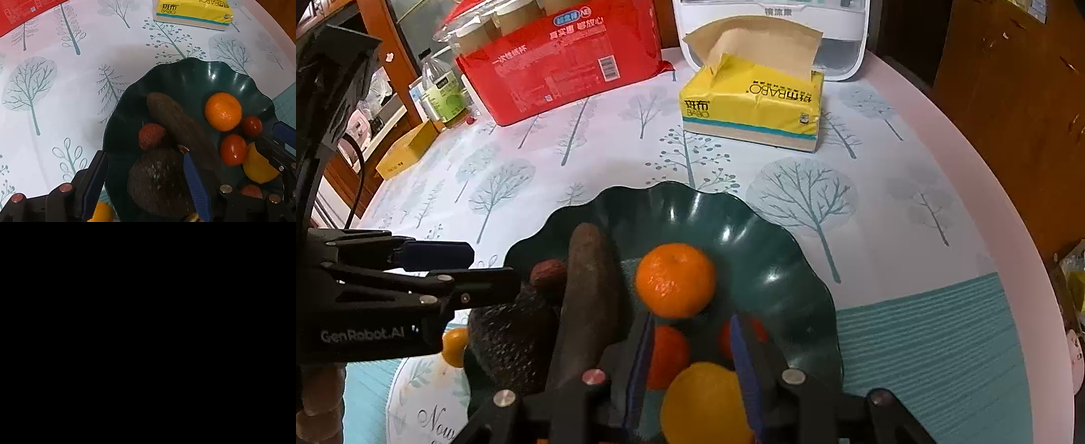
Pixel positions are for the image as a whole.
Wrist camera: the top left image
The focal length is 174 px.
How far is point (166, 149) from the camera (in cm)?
14.5
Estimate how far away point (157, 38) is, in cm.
25.0
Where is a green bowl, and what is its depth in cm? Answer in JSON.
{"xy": [189, 77], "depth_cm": 20.9}
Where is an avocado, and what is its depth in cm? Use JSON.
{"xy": [159, 182], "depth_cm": 12.6}
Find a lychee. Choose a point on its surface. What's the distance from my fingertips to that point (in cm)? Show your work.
Where the fingertips would meet: pixel (143, 156), depth ≈ 13.1 cm
Lychee: pixel (150, 135), depth ≈ 16.5 cm
Ahead = object depth − fingertip depth = 16.5 − 13.1 = 3.4 cm
Right of the fingertips ≈ 0.7 cm
Down from the fingertips ≈ -1.1 cm
Total distance = √(ahead² + right² + down²) = √(3.4² + 0.7² + (-1.1)²) = 3.6 cm
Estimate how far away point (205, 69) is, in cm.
21.0
